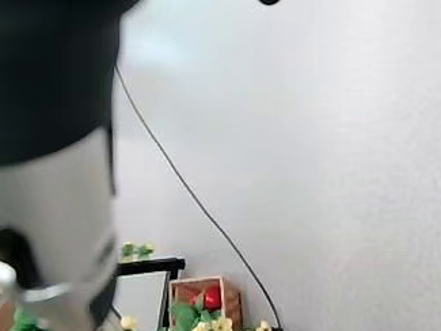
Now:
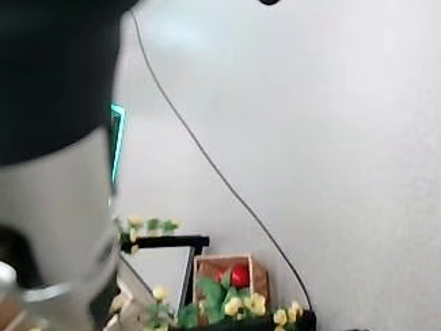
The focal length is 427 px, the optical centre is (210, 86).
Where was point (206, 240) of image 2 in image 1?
[182, 263]
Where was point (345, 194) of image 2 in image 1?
[306, 213]
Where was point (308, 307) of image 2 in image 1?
[277, 325]
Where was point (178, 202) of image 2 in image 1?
[152, 226]
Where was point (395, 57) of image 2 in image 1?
[345, 81]
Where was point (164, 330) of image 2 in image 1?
out of view
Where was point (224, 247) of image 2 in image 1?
[197, 270]
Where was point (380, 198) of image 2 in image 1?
[337, 216]
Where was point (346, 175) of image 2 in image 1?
[306, 195]
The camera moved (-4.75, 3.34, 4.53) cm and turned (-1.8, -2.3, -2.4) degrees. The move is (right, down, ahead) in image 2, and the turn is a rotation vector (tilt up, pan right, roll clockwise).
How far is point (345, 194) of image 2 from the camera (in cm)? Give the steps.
In image 1: (306, 213)
Lens distortion: small
Corrected for the turn = (306, 213) rotated by (1.8, 2.3, 2.4) degrees = (318, 204)
Disparity in x = 318 − 345 = -27 px
Pixels from centre = 318 − 210 = 108 px
Depth = (focal length × move right − pixels from centre × move ahead) / disparity = (427 × (-4.75) − 108 × 4.53) / (-27) = (-2028.25 − 489.24) / (-27) = -2517.49 / (-27) = 93.2 cm
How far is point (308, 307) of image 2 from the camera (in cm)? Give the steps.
In image 1: (277, 325)
Lens distortion: small
Corrected for the turn = (277, 325) rotated by (1.8, 2.3, 2.4) degrees = (284, 312)
Disparity in x = 284 − 308 = -24 px
Pixels from centre = 284 − 210 = 74 px
Depth = (focal length × move right − pixels from centre × move ahead) / disparity = (427 × (-4.75) − 74 × 4.53) / (-24) = (-2028.25 − 335.22) / (-24) = -2363.47 / (-24) = 98.5 cm
